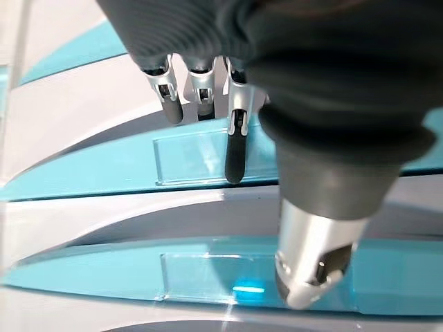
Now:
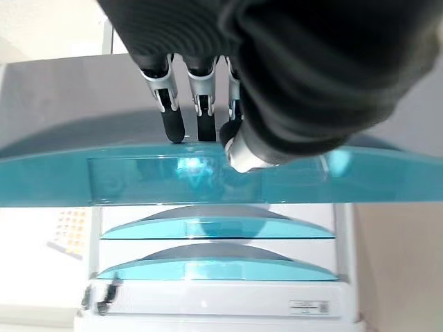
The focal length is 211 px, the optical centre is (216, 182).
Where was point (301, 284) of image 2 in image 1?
out of view
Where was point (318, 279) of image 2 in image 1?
out of view
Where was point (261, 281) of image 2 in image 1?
out of view
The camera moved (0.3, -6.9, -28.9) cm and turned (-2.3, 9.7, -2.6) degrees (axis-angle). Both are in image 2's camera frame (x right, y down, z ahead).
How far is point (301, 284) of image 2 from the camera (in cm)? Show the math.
Same point in image 1: out of view, so can't triangulate
Depth by eye ≈ 35.9 cm
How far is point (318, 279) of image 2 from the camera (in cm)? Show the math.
Same point in image 1: out of view, so can't triangulate
Depth by eye ≈ 35.8 cm
